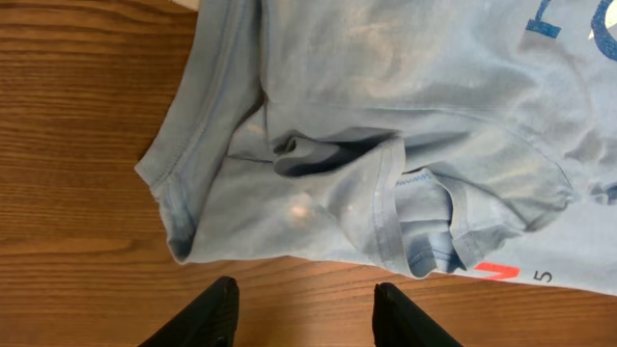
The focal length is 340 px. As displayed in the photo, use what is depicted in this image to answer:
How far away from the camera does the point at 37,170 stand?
0.705 ft

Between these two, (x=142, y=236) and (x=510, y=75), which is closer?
(x=510, y=75)

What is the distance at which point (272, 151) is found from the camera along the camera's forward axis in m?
0.211

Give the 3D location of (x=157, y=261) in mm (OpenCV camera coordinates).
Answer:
(-114, 66, 253)

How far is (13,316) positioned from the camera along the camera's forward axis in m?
0.280

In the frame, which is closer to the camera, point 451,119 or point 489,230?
point 451,119

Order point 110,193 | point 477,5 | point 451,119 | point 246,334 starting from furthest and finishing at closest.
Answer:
point 246,334 → point 110,193 → point 451,119 → point 477,5

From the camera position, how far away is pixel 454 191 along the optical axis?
227mm

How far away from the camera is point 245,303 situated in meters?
0.277

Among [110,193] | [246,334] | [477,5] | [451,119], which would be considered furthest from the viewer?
[246,334]

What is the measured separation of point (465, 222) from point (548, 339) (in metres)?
0.174

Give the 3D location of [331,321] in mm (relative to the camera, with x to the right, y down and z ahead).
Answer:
(20, 128, 290)

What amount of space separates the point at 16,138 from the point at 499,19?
28.8cm

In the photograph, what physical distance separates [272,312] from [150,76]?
0.669 ft

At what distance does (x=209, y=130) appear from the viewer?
20.4 centimetres

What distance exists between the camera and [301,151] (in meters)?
0.209

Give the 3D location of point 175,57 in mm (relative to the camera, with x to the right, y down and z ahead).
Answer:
(-72, -63, 184)

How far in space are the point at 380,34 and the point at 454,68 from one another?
0.047 meters

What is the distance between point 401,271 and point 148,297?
0.202 meters

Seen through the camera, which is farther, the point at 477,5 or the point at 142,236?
the point at 142,236

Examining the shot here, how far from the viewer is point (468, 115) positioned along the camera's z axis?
0.203 metres

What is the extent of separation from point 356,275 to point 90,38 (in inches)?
9.16

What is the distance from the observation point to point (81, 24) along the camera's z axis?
0.573 feet
